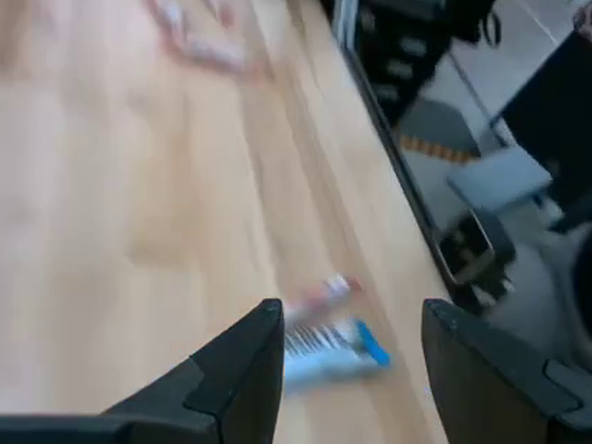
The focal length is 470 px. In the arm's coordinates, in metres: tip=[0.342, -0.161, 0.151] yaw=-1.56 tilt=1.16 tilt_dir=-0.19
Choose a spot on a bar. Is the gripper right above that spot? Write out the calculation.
Bar: at (330, 346)
Where the gripper would land: below the picture
Gap right in the picture ≈ 0.059 m
Gap up in the picture ≈ 0.078 m
Picture right, in the arm's axes = (cos(yaw), sin(yaw)) = (cos(-1.56), sin(-1.56)) = (0.011, -1.000)
Picture up, in the arm's axes = (-sin(yaw), cos(yaw)) = (1.000, 0.011)
Move = gap right × picture right + gap up × picture up = 0.059 × (0.011, -1.000) + 0.078 × (1.000, 0.011) = (0.079, -0.058) m
New position = tip + move = (0.342, -0.161) + (0.079, -0.058) = (0.421, -0.219) m
Length of the move = √(0.079² + (-0.058)²) = 0.098 m
Lined up (within 0.02 m)? 0.098 ≥ 0.02, so no
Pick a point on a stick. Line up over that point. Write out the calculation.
Stick: at (321, 293)
Where the gripper would land: below the picture
Gap right in the picture ≈ 0.055 m
Gap up in the picture ≈ 0.116 m
Picture right, in the arm's axes = (cos(yaw), sin(yaw)) = (cos(-1.56), sin(-1.56)) = (0.011, -1.000)
Picture up, in the arm's axes = (-sin(yaw), cos(yaw)) = (1.000, 0.011)
Move = gap right × picture right + gap up × picture up = 0.055 × (0.011, -1.000) + 0.116 × (1.000, 0.011) = (0.117, -0.054) m
New position = tip + move = (0.342, -0.161) + (0.117, -0.054) = (0.459, -0.215) m
Length of the move = √(0.117² + (-0.054)²) = 0.129 m
Already lined up (within 0.02 m)? 0.129 ≥ 0.02, so no
